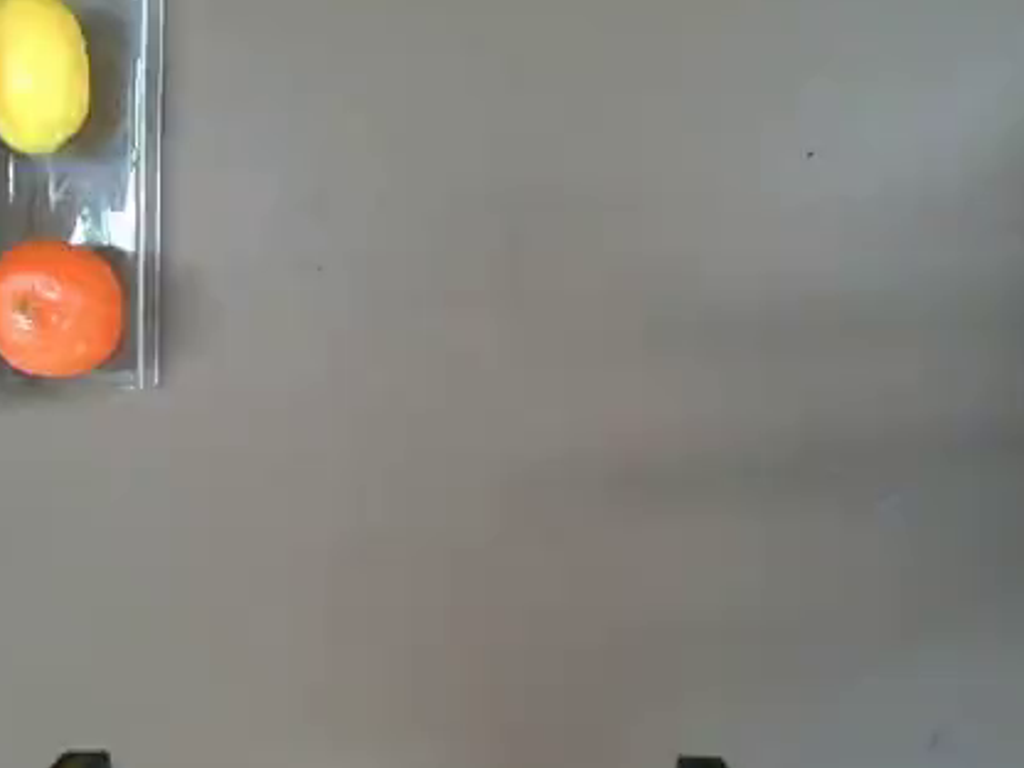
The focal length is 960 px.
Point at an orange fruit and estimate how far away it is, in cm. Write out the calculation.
Position in the image: (48, 301)
Opposite edges: (49, 242), (49, 375)
Size in the image = 375 − 242 = 133 px
Actual size ≈ 7.0 cm
Distance = focal length × actual size / size in the image = 960 × 7.0 / 133 = 50.5 cm
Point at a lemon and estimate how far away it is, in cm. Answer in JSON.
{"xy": [28, 40], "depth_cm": 46.8}
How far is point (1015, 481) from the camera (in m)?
0.594
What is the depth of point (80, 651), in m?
0.618
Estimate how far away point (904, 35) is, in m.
0.538
